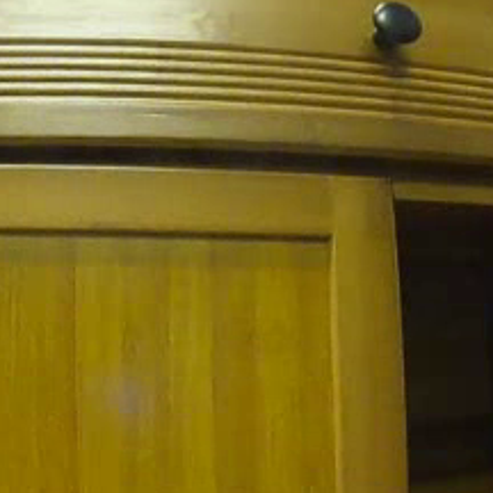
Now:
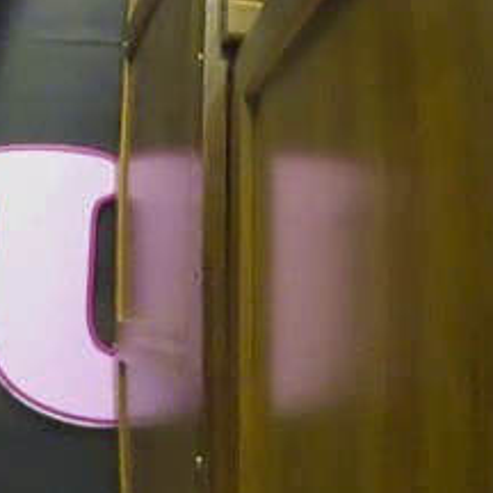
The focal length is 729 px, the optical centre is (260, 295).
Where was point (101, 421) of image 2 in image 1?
out of view
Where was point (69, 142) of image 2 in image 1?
out of view
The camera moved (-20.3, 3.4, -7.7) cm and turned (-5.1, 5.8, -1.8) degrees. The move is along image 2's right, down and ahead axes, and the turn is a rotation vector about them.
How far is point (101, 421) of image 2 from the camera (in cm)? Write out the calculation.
In image 1: out of view, so can't triangulate
Depth ≈ 62.7 cm
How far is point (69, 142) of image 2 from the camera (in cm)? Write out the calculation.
In image 1: out of view, so can't triangulate
Depth ≈ 62.8 cm
